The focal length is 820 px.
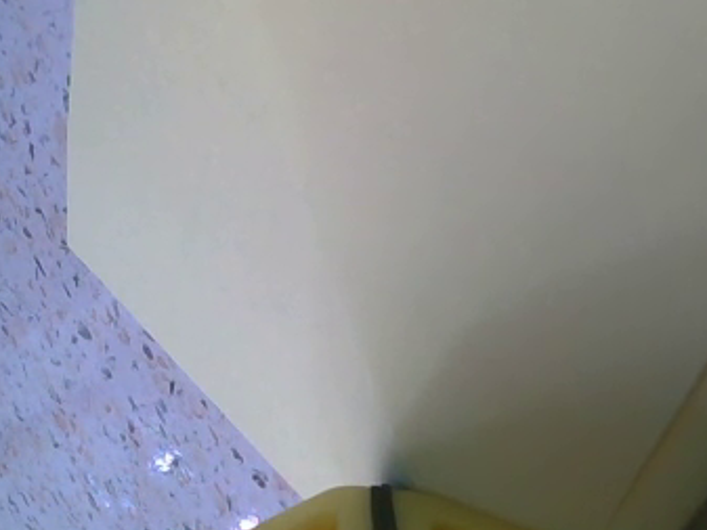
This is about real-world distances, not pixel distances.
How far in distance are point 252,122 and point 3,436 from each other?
0.461 ft

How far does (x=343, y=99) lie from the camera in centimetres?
7.8

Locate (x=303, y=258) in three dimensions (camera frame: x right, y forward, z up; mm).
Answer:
(-6, 91, 1)

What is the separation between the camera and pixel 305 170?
8.6 centimetres

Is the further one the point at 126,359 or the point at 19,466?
the point at 19,466

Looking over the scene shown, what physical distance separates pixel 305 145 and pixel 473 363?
0.091 ft

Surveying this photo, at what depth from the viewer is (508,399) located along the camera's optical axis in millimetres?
76

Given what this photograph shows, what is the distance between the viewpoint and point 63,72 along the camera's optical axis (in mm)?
116

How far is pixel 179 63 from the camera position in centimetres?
9.6

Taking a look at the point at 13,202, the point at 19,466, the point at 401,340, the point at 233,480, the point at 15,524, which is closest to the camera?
the point at 401,340

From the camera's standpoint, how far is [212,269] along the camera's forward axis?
0.105 meters

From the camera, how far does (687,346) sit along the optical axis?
0.061 m

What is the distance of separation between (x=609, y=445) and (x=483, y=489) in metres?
0.017

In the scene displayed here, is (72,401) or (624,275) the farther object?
(72,401)

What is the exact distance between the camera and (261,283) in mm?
99

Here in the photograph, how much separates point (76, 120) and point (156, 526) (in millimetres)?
73

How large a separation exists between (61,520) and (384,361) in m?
0.128

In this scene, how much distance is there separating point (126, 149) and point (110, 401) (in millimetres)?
52

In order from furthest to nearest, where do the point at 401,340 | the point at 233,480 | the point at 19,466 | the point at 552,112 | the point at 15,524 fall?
1. the point at 15,524
2. the point at 19,466
3. the point at 233,480
4. the point at 401,340
5. the point at 552,112

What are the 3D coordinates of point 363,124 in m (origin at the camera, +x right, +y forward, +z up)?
(0.001, 0.077, 0.013)

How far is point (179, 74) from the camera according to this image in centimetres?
9.6

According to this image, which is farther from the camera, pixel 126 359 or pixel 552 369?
pixel 126 359

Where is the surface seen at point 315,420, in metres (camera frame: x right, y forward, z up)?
(-0.005, 0.100, -0.019)
